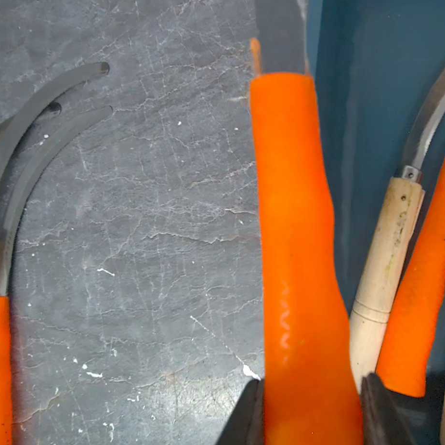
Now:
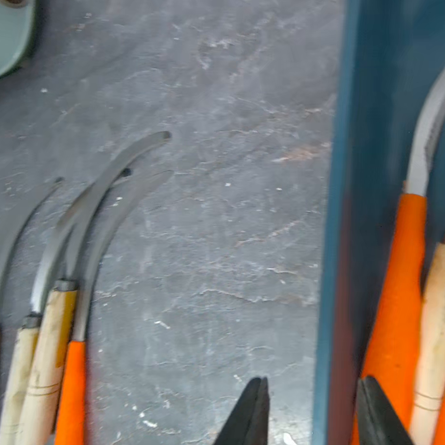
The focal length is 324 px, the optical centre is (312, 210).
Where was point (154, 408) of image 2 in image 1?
[99, 358]
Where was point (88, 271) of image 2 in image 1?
[8, 219]
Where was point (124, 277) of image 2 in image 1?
[55, 224]
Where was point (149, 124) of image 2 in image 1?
[81, 52]
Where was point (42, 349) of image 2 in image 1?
out of view
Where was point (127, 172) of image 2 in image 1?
[55, 107]
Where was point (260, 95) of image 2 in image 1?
[214, 29]
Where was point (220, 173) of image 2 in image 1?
[170, 111]
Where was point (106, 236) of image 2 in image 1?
[30, 178]
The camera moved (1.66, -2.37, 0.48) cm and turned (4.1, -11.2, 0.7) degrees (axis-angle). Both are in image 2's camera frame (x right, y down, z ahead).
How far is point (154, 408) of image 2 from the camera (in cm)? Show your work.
In image 1: (99, 358)
Lens distortion: small, but non-square pixels can throw off triangulation
Depth by eye ≈ 26.4 cm
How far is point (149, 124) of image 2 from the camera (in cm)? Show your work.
In image 1: (81, 52)
Lens distortion: small, but non-square pixels can throw off triangulation
Depth by eye ≈ 30.3 cm
